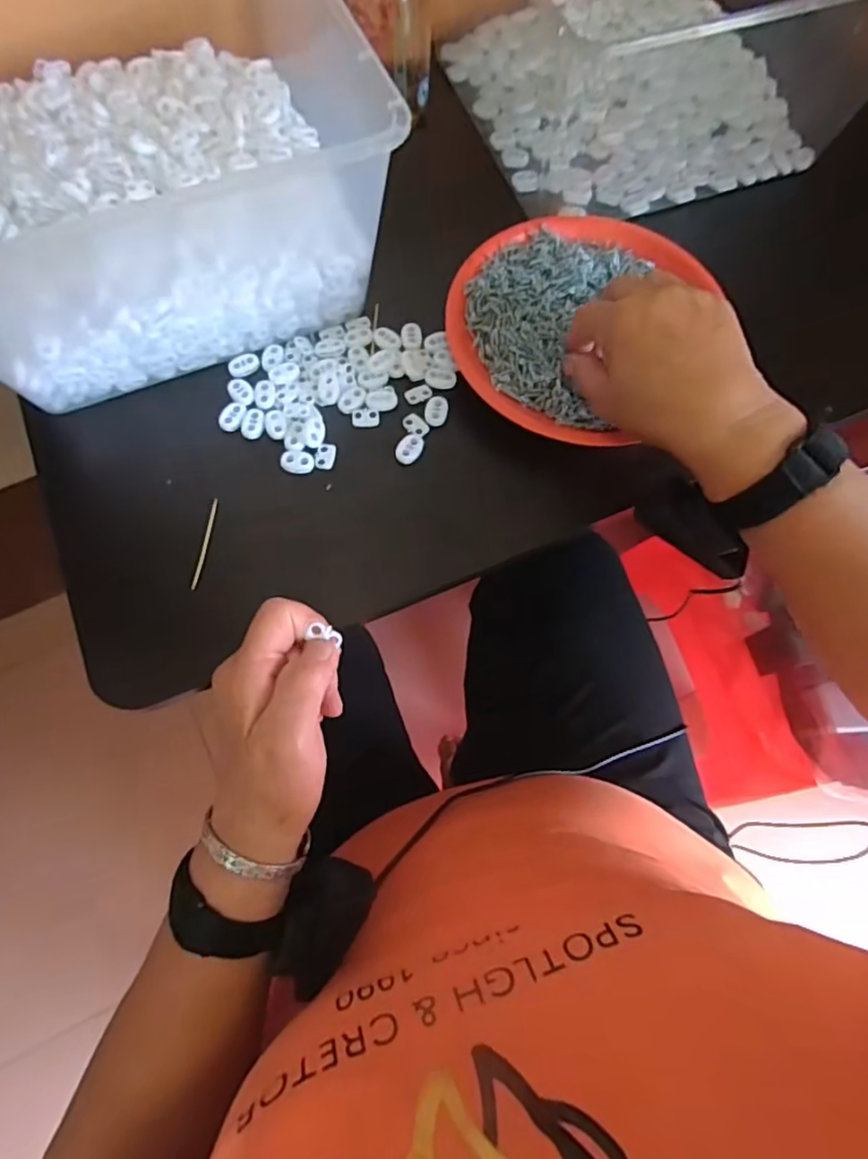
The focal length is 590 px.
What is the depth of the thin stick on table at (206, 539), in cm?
38.6
